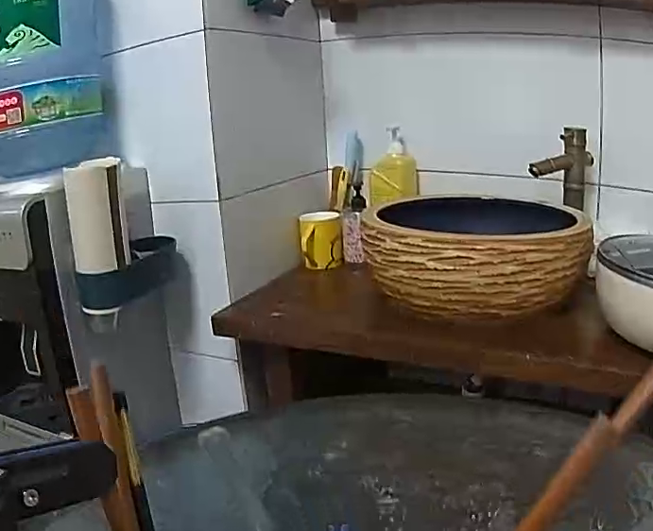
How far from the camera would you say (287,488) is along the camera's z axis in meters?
0.508

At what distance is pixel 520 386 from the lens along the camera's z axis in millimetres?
779

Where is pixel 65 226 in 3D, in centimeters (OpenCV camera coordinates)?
(-40.7, -7.6, 85.5)

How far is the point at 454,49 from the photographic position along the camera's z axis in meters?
1.122

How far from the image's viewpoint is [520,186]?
44.67 inches

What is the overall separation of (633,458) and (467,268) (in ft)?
1.171

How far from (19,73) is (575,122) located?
3.262 ft

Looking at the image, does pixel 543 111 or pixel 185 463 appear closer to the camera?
pixel 185 463

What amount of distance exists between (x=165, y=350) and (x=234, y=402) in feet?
0.574

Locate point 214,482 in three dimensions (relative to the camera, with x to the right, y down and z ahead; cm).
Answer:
(-10.9, 20.4, 52.2)

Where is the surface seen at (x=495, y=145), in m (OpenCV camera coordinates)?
(0.337, -0.252, 1.136)

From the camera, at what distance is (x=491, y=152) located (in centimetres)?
114.3

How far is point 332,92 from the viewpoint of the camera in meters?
1.264

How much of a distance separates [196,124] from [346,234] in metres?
0.387

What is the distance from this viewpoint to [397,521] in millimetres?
453

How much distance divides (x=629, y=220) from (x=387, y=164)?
499 mm

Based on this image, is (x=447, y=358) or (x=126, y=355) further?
(x=126, y=355)

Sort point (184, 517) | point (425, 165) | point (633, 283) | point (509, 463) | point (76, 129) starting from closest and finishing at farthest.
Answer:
point (184, 517), point (509, 463), point (633, 283), point (76, 129), point (425, 165)

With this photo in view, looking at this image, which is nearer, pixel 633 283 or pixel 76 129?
pixel 633 283

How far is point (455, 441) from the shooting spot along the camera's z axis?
563mm

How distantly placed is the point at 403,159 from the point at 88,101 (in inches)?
24.30

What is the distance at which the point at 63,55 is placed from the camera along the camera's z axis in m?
0.853

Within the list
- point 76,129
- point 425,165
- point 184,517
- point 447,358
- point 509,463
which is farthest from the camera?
point 425,165
